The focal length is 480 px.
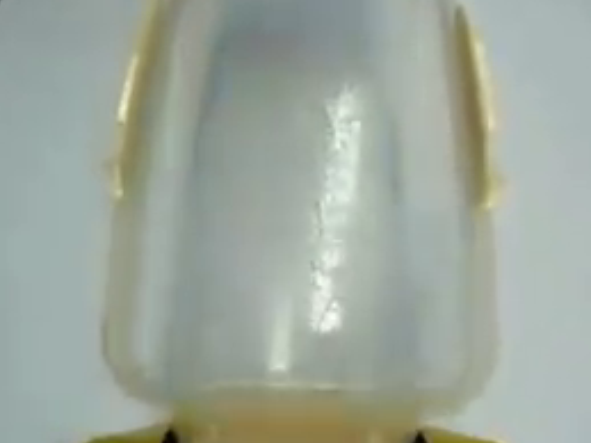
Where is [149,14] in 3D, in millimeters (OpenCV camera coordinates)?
(-91, -129, 274)

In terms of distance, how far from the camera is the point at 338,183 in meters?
0.202

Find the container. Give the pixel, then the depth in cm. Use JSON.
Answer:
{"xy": [304, 192], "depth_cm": 20.0}

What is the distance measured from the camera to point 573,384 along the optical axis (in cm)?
22.0

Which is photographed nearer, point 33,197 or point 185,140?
point 185,140

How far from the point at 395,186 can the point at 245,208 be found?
0.211 feet

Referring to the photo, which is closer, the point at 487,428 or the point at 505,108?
the point at 487,428

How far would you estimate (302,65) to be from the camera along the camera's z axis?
0.222m

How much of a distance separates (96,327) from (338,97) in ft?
0.529

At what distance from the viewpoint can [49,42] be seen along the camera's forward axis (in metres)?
0.281

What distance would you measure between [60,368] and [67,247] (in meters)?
0.064

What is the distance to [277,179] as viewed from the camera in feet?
0.666

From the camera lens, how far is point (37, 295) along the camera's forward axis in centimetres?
22.5

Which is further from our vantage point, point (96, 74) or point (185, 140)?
point (96, 74)

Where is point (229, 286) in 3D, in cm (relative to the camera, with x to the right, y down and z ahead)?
(-2.6, 2.6, 18.9)

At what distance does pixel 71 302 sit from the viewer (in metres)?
0.225

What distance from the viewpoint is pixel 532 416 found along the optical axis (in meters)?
0.215

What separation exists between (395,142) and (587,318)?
0.151 meters
